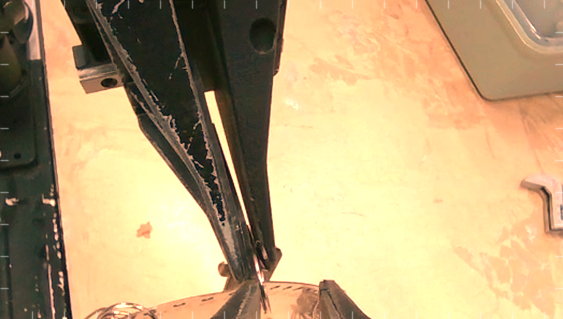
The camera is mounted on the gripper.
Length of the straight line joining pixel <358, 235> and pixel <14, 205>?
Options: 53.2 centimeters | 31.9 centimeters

31.9 centimeters

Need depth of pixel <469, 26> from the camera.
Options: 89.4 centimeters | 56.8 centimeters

56.8 centimeters

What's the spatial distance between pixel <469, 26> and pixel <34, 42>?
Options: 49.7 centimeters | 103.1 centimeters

49.7 centimeters

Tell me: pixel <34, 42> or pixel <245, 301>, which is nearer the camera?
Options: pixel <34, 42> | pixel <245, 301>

pixel <245, 301>

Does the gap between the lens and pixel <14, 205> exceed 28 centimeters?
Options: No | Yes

Yes

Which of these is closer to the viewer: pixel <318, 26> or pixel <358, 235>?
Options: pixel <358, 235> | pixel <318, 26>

pixel <358, 235>

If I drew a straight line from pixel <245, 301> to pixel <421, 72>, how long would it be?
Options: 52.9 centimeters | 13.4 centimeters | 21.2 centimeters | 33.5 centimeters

52.9 centimeters

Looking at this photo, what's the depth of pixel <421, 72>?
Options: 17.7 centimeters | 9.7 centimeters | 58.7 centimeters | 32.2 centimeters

58.7 centimeters

